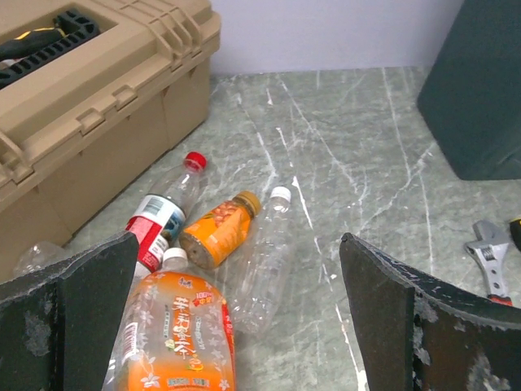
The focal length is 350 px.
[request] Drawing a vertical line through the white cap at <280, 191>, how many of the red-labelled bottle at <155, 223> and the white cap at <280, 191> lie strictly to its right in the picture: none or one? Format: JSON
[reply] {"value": "none"}
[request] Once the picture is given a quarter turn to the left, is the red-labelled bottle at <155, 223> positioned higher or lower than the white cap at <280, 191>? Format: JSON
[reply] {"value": "lower"}
